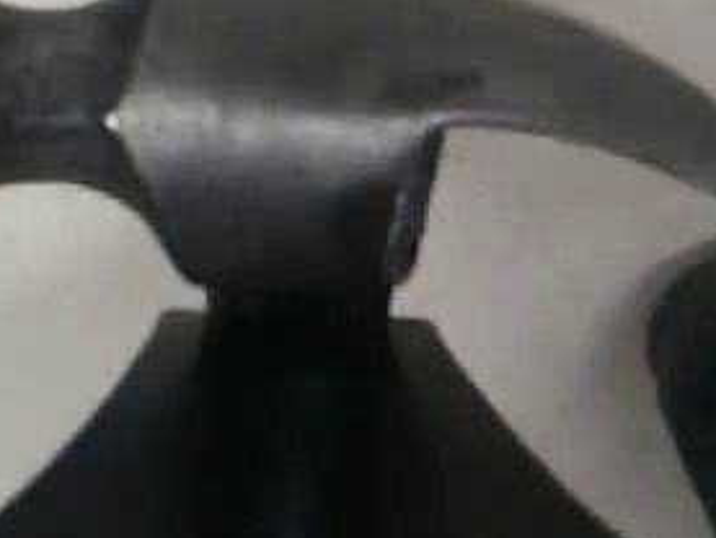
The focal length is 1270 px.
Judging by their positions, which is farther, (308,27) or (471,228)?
(471,228)

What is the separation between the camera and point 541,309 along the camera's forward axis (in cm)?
19.3

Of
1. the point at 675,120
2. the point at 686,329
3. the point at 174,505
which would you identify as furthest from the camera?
the point at 686,329

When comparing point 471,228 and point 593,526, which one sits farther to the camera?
point 471,228

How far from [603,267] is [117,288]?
7.1 cm

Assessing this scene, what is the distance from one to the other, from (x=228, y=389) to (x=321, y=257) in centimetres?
1.5

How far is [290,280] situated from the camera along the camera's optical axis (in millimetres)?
102

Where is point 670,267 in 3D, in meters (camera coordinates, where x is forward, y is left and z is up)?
(0.190, -0.045, 0.001)

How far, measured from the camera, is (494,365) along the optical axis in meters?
0.196

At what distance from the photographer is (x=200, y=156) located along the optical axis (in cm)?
9.5

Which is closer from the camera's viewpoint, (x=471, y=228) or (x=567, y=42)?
(x=567, y=42)

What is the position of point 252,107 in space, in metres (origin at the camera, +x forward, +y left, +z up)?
(0.095, 0.008, 0.012)

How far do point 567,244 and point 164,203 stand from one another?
103 mm

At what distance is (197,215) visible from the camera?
3.83 inches

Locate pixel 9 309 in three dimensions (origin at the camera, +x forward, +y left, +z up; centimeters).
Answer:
(18.9, 5.2, -0.6)

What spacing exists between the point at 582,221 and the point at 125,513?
11.8cm

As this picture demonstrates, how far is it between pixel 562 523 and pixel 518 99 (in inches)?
1.26

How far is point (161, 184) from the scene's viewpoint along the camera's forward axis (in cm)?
9.6

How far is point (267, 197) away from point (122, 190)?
1.2 cm

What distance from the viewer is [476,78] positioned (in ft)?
0.321

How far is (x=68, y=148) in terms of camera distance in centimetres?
9.6

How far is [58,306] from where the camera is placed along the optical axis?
7.46 inches

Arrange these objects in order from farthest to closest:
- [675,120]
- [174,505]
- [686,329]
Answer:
[686,329]
[675,120]
[174,505]
